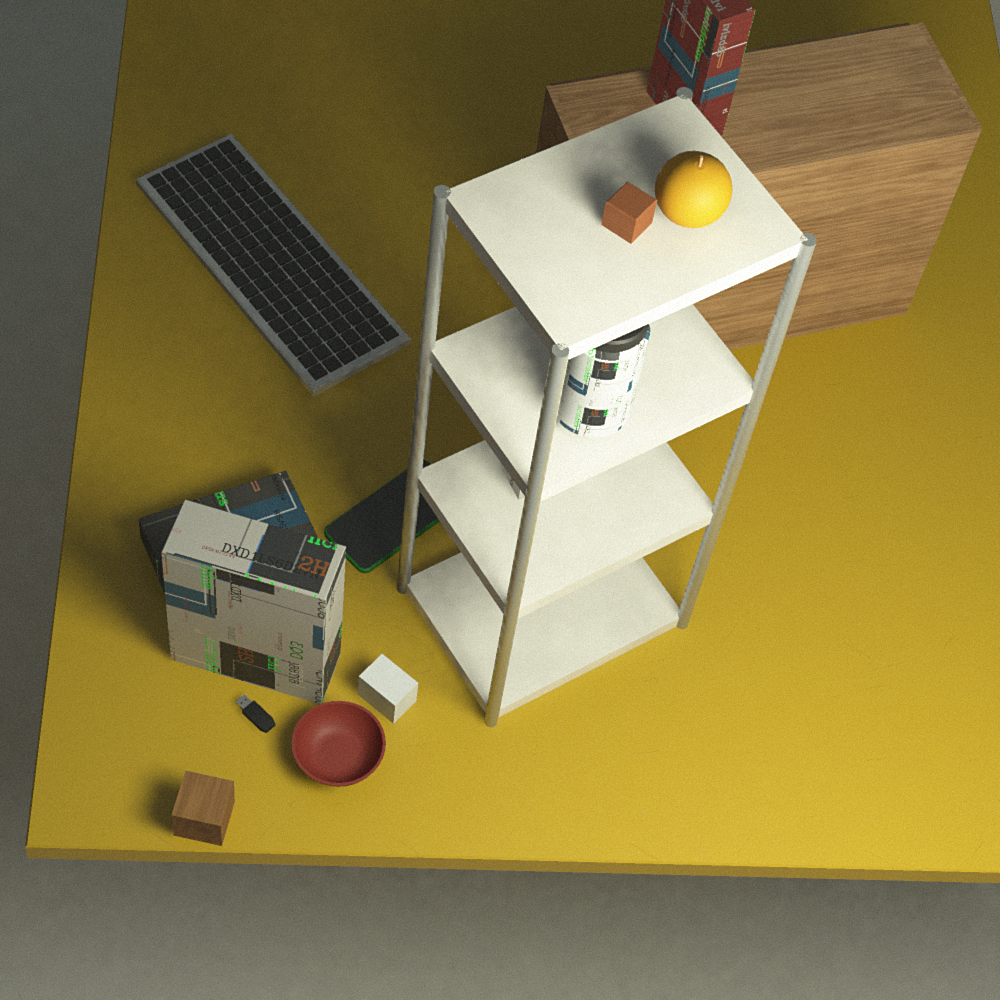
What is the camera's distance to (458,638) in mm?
2122

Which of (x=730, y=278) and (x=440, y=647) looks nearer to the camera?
(x=730, y=278)

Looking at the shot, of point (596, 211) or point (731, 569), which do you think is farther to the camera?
point (731, 569)

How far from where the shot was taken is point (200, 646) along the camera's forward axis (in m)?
2.057

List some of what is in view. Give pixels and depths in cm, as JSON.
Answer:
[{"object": "USB stick", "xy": [255, 714], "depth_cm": 206.8}, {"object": "cube", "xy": [203, 808], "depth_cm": 196.7}]

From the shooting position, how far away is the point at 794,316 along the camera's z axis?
7.724 ft

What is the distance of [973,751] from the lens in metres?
2.125

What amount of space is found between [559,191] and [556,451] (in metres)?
0.230

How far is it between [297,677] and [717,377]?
528 mm

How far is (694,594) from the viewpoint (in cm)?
211.1

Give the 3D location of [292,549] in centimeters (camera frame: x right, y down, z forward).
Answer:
(-19.1, 4.6, 193.8)

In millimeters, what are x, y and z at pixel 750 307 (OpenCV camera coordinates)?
(275, -211, 2311)

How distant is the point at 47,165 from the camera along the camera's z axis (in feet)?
11.568

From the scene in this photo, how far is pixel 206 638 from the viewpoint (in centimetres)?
204.0

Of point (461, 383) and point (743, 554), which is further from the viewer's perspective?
point (743, 554)

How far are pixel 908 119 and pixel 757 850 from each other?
76.0 cm

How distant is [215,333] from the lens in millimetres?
2321

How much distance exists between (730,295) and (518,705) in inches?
20.31
